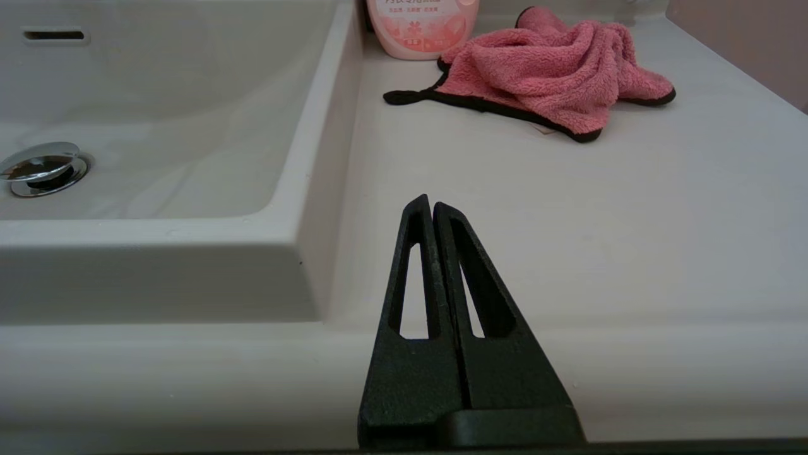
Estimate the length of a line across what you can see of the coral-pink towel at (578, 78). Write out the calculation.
Real size: about 19.7 cm
Opposite edges: (447, 52), (674, 97)
Size in the image = sqrt((674 - 447)^2 + (97 - 52)^2) = 231 px
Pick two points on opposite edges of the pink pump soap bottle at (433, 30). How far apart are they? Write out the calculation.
Real size: about 9.5 cm
Opposite edges: (374, 30), (472, 30)
Size in the image = 472 - 374 = 98 px
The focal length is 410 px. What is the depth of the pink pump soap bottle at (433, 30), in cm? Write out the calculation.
Distance = focal length * real size / size in the image = 410 * 9.5 / 98 = 39.7 cm
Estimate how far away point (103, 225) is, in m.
0.162
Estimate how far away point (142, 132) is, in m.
0.424
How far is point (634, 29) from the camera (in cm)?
45.5
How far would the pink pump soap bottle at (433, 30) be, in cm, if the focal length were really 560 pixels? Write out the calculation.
Distance = focal length * real size / size in the image = 560 * 9.5 / 98 = 54.3 cm
